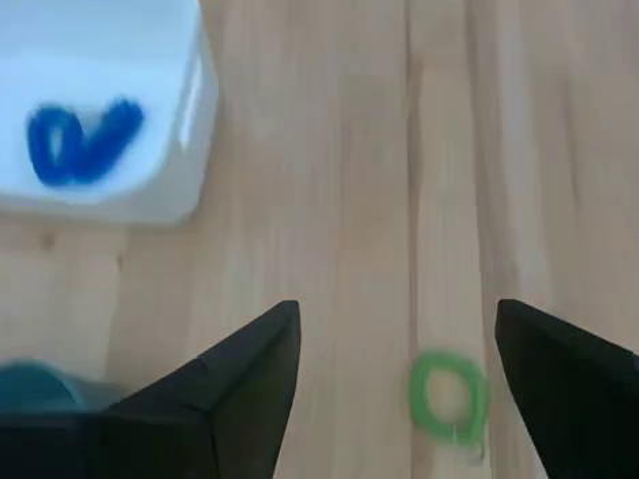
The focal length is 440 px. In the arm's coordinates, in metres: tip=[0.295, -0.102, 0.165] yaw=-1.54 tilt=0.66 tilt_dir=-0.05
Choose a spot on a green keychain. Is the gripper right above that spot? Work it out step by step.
Green keychain: pixel (463, 433)
Going straight down, the gripper lands at: (354, 353)
Offset right in the image ≈ 0.062 m
Offset up in the image ≈ -0.044 m
Image right, in the arm's axes = (cos(yaw), sin(yaw)) = (cos(-1.54), sin(-1.54)) = (0.031, -1.000)
Image up, in the arm's axes = (-sin(yaw), cos(yaw)) = (1.000, 0.031)
Move = offset right × image right + offset up × image up = 0.062 × (0.031, -1.000) + (-0.044) × (1.000, 0.031) = (-0.042, -0.063) m
New position = tip + move = (0.295, -0.102) + (-0.042, -0.063) = (0.253, -0.165) m
Length of the move = √((-0.042)² + (-0.063)²) = 0.076 m
Lined up (within 0.02 m)? 0.076 ≥ 0.02, so no
